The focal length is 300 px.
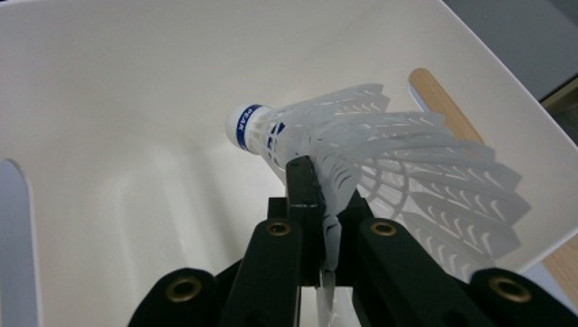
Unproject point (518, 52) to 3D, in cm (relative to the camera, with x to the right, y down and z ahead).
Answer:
(88.0, -42.3, 112.3)

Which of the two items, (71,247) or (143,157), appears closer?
(71,247)

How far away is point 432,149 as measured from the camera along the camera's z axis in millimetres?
108

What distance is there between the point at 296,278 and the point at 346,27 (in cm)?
20.5

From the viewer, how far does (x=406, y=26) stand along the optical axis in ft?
0.690

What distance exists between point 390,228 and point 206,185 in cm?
20.1

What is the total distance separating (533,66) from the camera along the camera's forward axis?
3.601 ft

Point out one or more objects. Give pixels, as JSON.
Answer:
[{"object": "white shuttlecock", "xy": [353, 149]}]

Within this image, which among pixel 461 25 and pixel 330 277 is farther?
pixel 461 25

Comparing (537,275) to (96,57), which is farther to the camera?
(537,275)

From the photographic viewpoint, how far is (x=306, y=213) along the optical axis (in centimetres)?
7.8

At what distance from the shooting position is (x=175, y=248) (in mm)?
223

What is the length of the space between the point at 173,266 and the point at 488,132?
0.232 meters

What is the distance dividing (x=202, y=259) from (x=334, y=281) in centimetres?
17.4

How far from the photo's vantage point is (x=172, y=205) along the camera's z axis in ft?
0.778

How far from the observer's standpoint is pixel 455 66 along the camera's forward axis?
191 millimetres

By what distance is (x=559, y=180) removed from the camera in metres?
0.152

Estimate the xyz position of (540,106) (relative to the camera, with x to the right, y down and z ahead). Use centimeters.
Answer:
(13.4, -3.0, 15.7)
